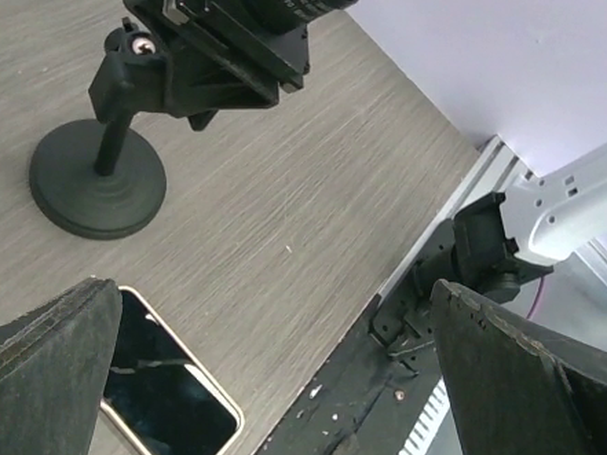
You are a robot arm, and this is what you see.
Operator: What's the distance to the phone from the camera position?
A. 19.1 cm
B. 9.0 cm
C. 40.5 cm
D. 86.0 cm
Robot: C
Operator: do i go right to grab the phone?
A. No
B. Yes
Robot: A
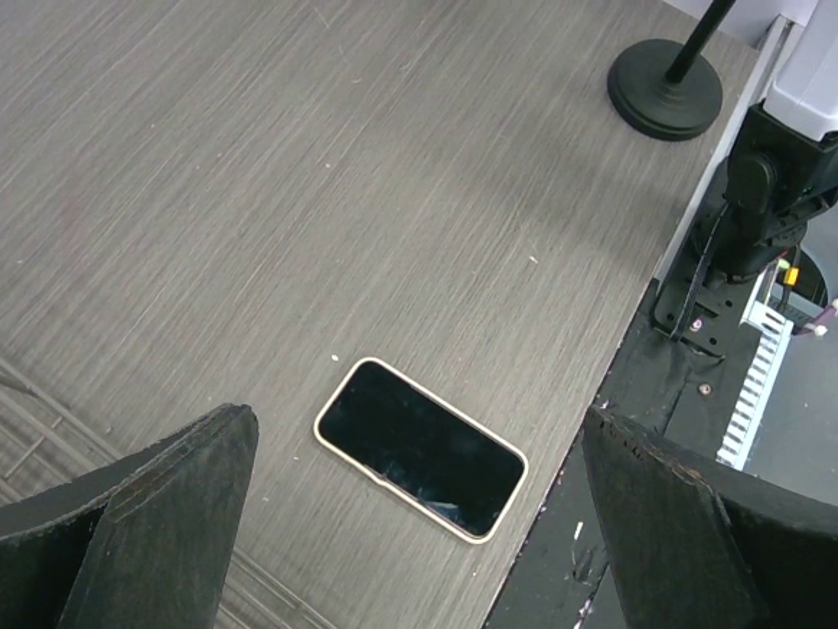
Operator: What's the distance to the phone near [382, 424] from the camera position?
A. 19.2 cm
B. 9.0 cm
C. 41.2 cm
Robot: C
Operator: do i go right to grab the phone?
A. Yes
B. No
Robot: B
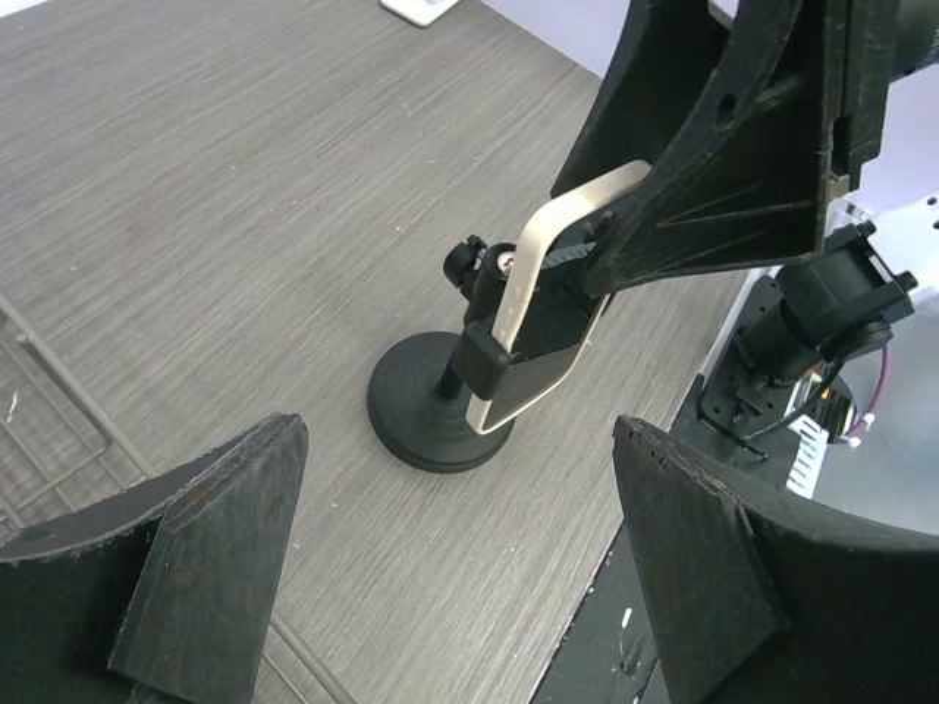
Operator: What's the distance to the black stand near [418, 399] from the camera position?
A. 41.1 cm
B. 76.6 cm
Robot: A
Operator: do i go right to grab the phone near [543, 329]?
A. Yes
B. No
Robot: A
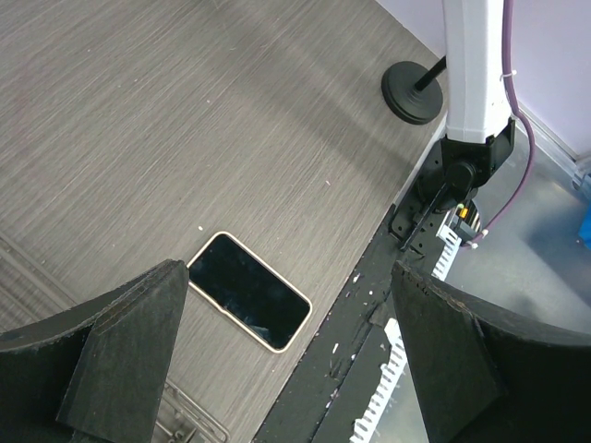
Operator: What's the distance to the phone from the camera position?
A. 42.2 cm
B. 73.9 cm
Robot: A
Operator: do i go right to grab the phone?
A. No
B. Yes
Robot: A
